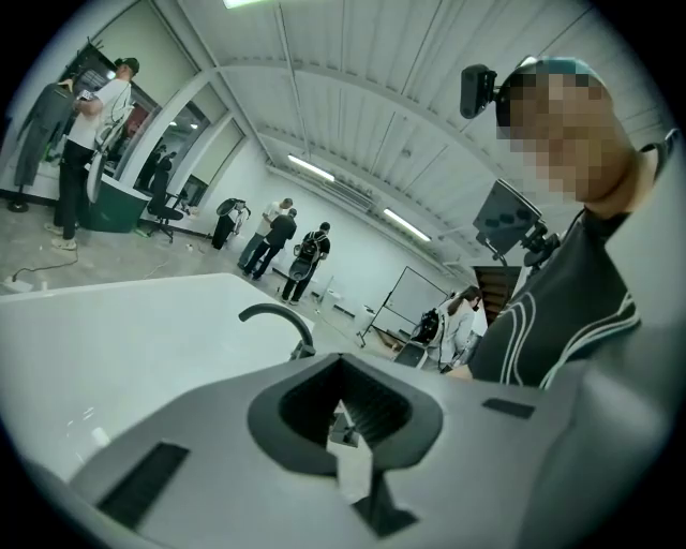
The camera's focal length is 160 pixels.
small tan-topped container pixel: not visible
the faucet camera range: 1.1 ft
